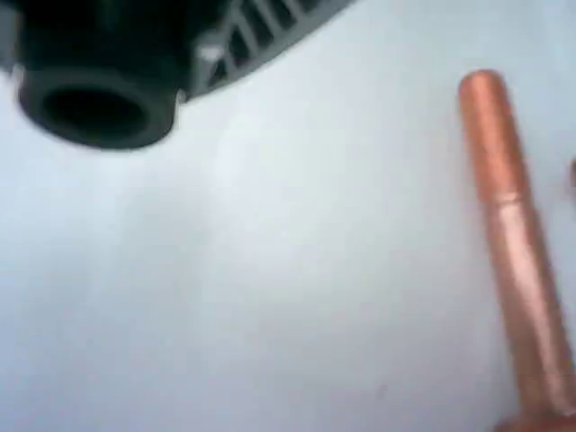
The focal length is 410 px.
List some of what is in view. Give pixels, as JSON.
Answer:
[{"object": "black sleeve", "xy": [95, 104]}, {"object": "bolt", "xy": [514, 261]}]

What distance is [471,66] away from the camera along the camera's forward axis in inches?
6.17
